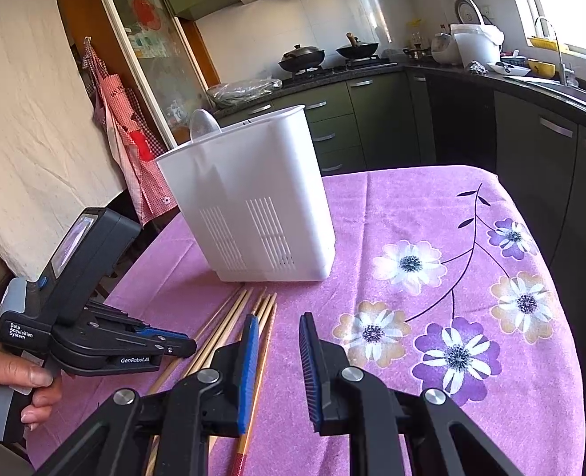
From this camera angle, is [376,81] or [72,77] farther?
[376,81]

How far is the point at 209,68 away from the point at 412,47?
1541 mm

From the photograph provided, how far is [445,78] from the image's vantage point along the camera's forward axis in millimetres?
948

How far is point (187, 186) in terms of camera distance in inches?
9.11

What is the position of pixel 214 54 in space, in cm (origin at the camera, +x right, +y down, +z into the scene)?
(-59.2, -148.4, 176.5)

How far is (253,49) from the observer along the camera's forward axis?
1.752m

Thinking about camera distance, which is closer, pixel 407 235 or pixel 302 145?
pixel 302 145

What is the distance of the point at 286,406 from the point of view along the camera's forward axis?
0.173 m

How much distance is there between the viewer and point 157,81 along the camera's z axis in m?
1.102

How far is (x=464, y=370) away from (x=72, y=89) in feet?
5.169

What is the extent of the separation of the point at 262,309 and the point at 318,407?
0.193m

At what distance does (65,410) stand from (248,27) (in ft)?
7.730

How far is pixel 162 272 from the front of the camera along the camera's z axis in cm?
37.7

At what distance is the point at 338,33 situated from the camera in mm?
1662

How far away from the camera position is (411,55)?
148.2cm

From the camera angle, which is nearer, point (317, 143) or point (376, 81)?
point (376, 81)

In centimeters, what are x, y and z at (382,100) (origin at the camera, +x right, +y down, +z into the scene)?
(56.8, -86.6, 149.7)

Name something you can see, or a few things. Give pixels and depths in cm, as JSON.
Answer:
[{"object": "holder", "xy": [250, 214], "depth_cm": 22.9}, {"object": "chopsticks", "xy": [233, 315], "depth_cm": 26.3}, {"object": "spoon", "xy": [201, 122], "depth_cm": 20.3}, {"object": "red checked apron", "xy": [126, 129], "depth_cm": 101.9}, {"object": "round table", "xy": [432, 204], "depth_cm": 31.2}]
